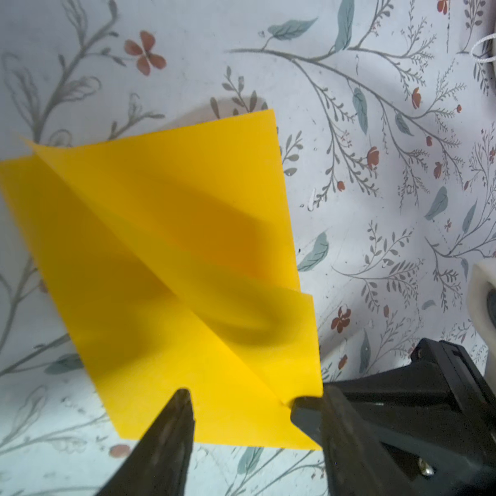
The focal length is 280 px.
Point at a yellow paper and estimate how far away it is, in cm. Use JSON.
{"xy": [155, 224], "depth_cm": 10.1}
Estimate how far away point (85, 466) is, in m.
0.105
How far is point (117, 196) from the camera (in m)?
0.094
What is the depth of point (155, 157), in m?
0.099
